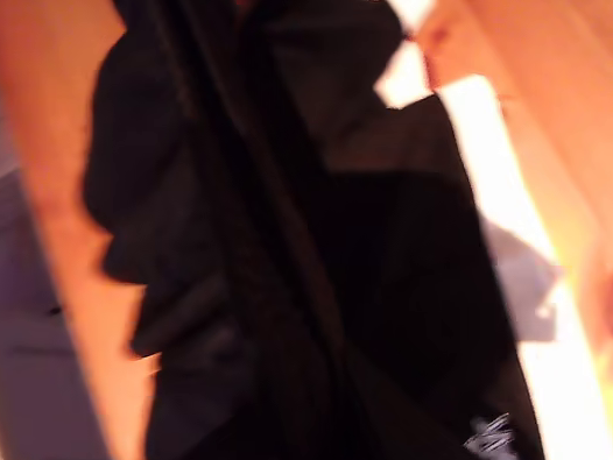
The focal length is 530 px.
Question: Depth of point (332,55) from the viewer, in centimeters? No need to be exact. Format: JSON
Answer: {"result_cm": 35}

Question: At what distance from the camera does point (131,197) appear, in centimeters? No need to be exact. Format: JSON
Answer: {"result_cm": 36}

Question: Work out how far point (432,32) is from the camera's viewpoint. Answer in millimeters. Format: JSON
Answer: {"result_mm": 353}

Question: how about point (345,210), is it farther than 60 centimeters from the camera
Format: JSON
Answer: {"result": false}

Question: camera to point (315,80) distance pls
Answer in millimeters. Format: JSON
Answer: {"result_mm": 352}

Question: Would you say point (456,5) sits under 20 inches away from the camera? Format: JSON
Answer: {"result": true}

